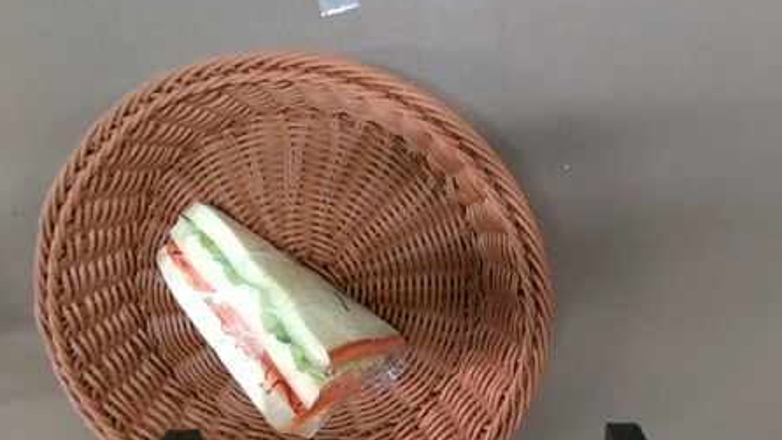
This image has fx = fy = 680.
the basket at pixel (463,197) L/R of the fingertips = right
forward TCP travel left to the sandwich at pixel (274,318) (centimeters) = 17.6
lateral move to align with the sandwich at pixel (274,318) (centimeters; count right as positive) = -7.6
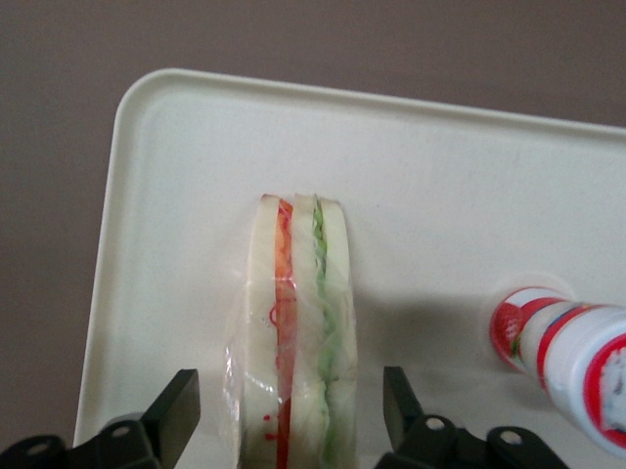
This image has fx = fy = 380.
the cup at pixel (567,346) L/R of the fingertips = right
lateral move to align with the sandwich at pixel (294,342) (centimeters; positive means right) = +0.4
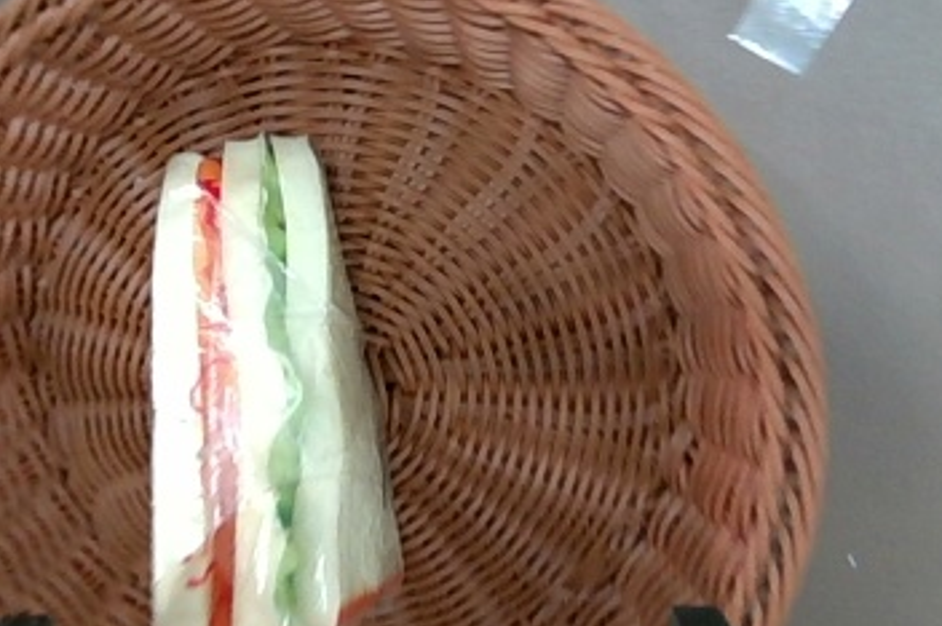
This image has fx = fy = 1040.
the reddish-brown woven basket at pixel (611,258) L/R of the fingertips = right
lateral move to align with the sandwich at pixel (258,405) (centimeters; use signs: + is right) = -3.2
